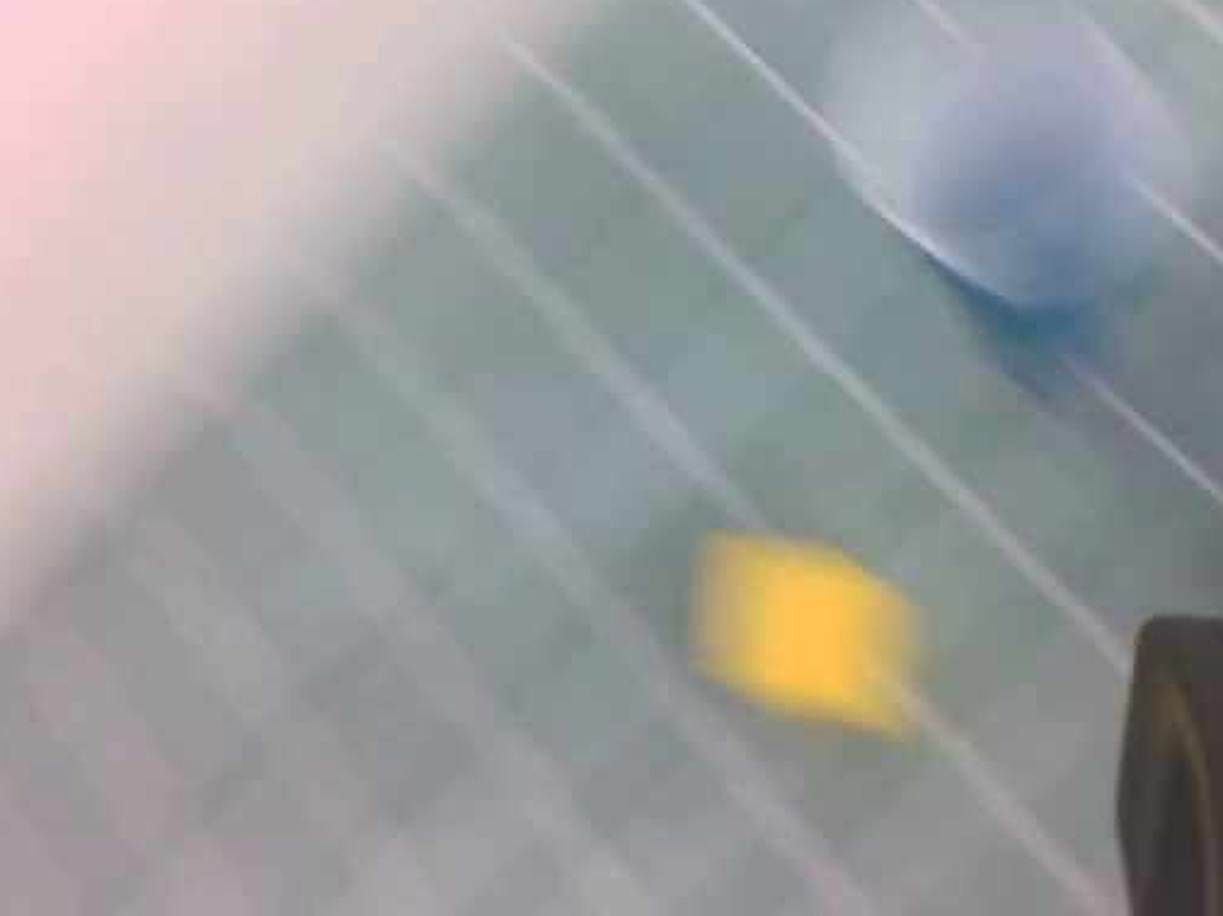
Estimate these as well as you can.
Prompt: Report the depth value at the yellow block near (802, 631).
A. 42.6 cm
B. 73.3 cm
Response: A

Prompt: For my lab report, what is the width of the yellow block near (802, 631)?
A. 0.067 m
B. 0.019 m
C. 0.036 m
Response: A

